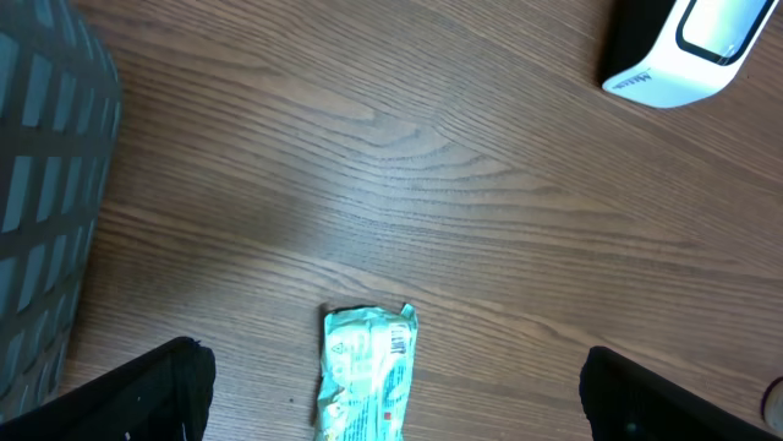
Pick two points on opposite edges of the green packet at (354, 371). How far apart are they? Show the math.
Real span ≈ 7.1 cm
Edge pixels: (322, 369), (411, 377)
Span in pixels = sqrt((411 - 322)^2 + (377 - 369)^2) = 89 px
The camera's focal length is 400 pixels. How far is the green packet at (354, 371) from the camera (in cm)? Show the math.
Distance = focal length * real span / span in pixels = 400 * 7.1 / 89 = 31.9 cm
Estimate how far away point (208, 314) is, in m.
0.29
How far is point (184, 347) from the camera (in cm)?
9.0
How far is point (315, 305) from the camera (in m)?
0.31
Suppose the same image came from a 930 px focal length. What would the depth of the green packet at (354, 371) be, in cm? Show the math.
Distance = focal length * real span / span in pixels = 930 * 7.1 / 89 = 74.2 cm
